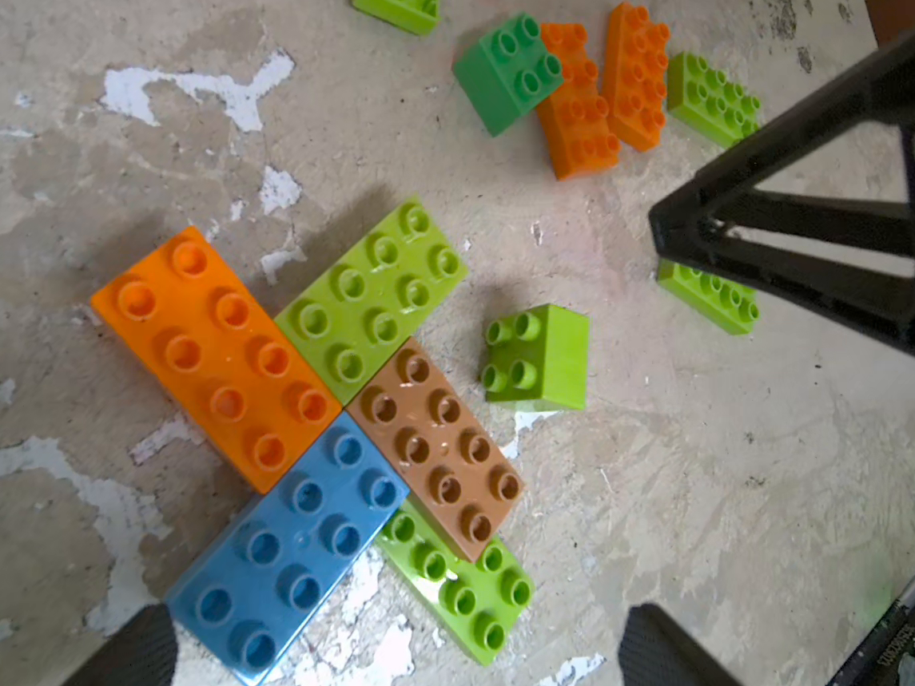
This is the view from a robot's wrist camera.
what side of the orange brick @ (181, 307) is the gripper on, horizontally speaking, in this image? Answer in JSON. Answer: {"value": "right"}
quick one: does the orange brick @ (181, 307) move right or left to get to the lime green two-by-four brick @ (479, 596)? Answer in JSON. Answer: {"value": "right"}
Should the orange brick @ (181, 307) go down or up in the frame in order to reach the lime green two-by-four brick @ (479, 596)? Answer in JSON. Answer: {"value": "down"}
